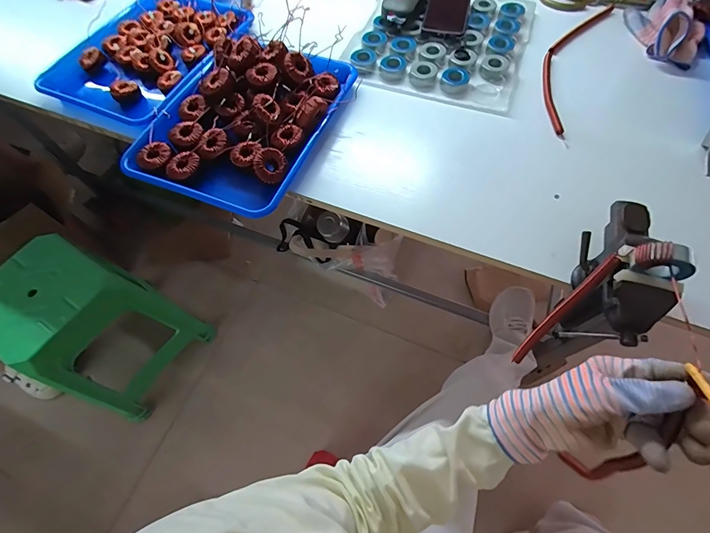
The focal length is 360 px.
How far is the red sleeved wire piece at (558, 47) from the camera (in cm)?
61.8
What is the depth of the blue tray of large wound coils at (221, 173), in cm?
54.6
